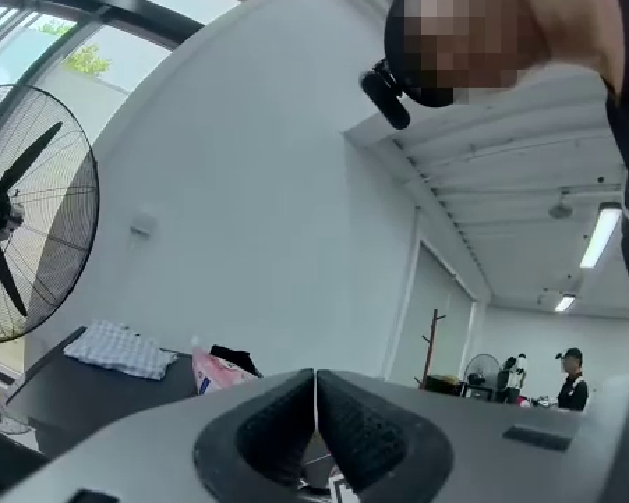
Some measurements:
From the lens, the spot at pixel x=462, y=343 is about 3.68 m away.
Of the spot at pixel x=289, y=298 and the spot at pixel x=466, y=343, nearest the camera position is the spot at pixel x=289, y=298.
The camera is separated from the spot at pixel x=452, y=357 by 3.39 m.
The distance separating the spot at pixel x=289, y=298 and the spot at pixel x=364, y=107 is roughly 1.57 m.
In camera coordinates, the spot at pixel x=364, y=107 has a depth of 1.50 m.
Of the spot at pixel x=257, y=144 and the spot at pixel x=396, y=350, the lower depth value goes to the spot at pixel x=257, y=144.
